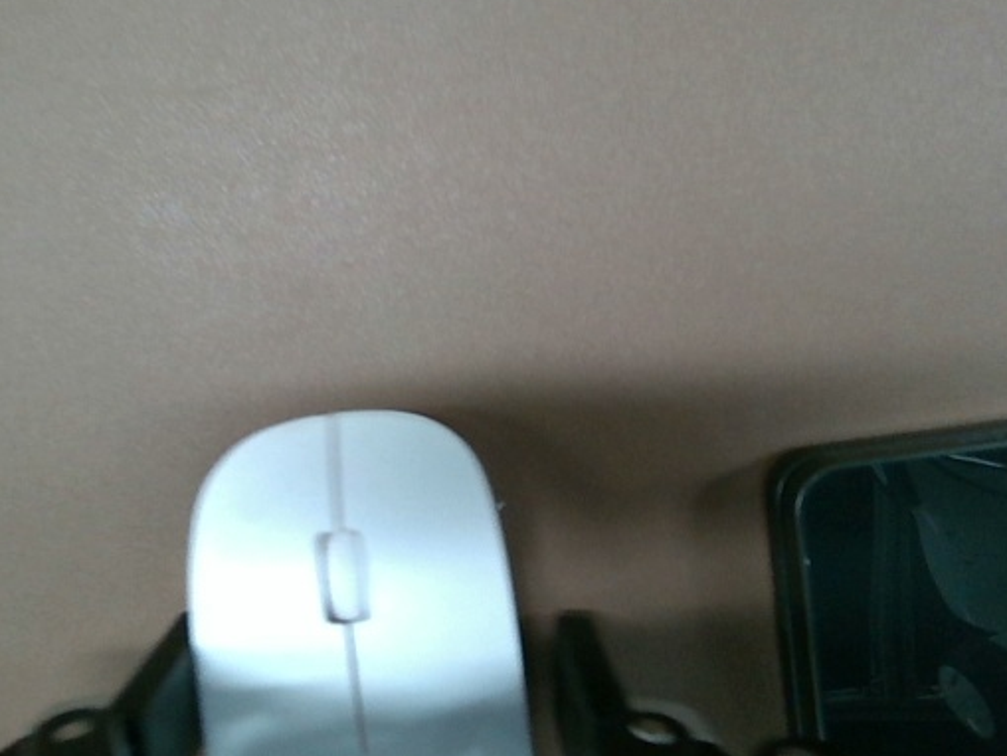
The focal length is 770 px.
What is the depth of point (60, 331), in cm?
15.2
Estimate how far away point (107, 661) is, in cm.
15.7
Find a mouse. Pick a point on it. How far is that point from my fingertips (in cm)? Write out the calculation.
Where the fingertips would meet: at (385, 648), depth ≈ 16.4 cm
Mouse: at (355, 628), depth ≈ 13.3 cm
Ahead = object depth - fingertip depth = 13.3 - 16.4 = -3.1 cm
Right of the fingertips ≈ -0.3 cm
Down from the fingertips ≈ -1.5 cm
Distance = √(ahead² + right² + down²) = √((-3.1)² + (-0.3)² + (-1.5)²) = 3.5 cm
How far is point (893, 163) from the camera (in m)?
0.146
